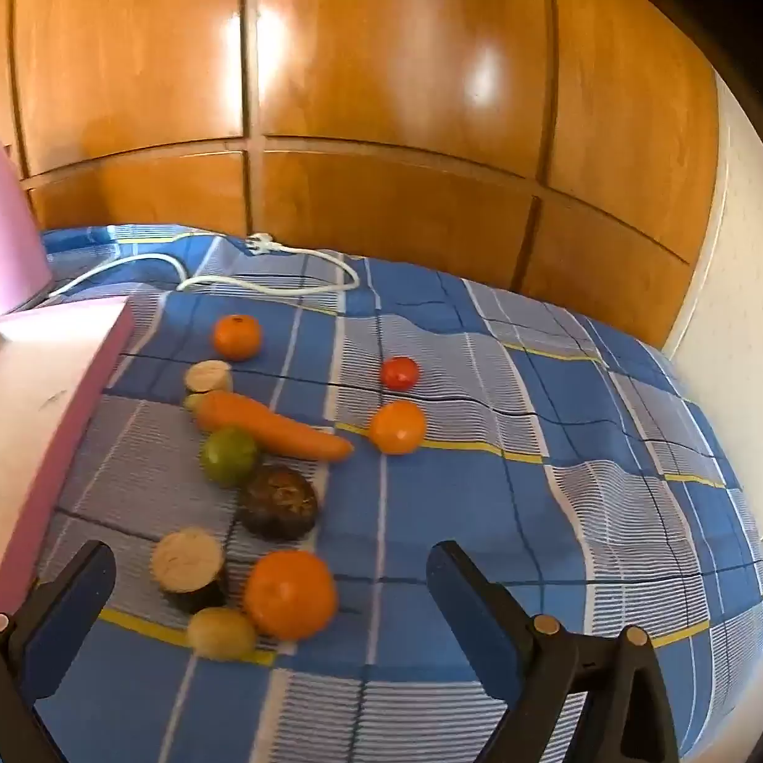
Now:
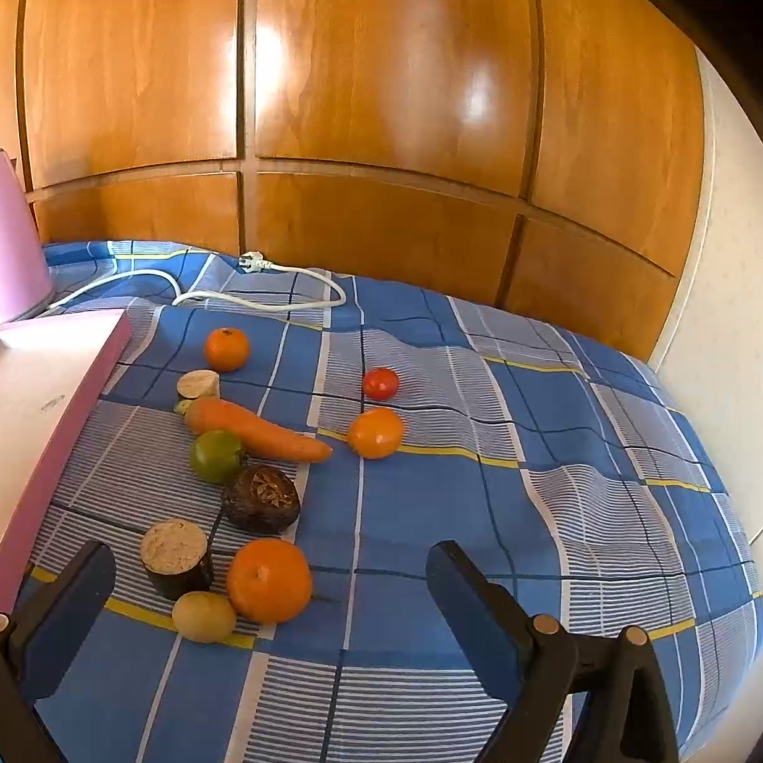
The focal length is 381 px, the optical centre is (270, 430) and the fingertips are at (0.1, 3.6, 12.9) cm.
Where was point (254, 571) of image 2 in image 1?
[273, 585]
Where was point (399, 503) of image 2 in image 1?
[422, 504]
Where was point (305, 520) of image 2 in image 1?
[325, 524]
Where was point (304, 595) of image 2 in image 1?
[326, 607]
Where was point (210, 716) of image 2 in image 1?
[230, 736]
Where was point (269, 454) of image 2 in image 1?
[285, 451]
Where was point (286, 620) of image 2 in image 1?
[308, 634]
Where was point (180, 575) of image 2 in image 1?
[195, 591]
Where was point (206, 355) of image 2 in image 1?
[215, 344]
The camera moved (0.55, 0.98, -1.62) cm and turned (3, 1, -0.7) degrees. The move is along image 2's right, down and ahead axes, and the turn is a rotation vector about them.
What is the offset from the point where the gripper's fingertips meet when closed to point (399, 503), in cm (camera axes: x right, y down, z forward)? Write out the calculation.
Match in image 1: (422, 504)
Lens distortion: small
Without the rotation = (422, 504) rotated by (-3, -1, 0.7) degrees = (415, 526)
Shift in y = 526 - 503 = 23 px
Pixels from centre = 526 - 430 = 96 px
Depth = (focal length * move down - pixels from centre * move ahead) / shift = (381 * 0.98 - 96 * (-1.62)) / 23 = (373.38 - (-155.52)) / 23 = 528.9 / 23 = 23.0 cm
Right of the camera: about 8.2 cm
Down from the camera: about 4.7 cm
From the fingertips = (right, down, depth) - fingertips = (8.2, 4.7, 23.0) - (0.1, 3.6, 12.9) = (8.1, 1.1, 10.1) cm
Between the fingers? no
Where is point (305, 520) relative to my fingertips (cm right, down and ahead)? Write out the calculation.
Match in image 1: (325, 524)
Lens distortion: small
Without the rotation = (325, 524) rotated by (-3, -1, 0.7) degrees = (318, 546)
Shift in y = 546 - 520 = 26 px
Pixels from centre = 546 - 430 = 116 px
Depth = (focal length * move down - pixels from centre * move ahead) / shift = (381 * 0.98 - 116 * (-1.62)) / 26 = (373.38 - (-187.92)) / 26 = 561.3 / 26 = 21.6 cm
Right of the camera = (x - centre x) * depth / focal length = (305 - 270) * 21.6 / 381 = 2.0 cm
Down from the camera = (y - centre y) * depth / focal length = (520 - 430) * 21.6 / 381 = 5.1 cm
From the fingertips = (right, down, depth) - fingertips = (2.0, 5.1, 21.6) - (0.1, 3.6, 12.9) = (1.9, 1.5, 8.7) cm
Between the fingers? no
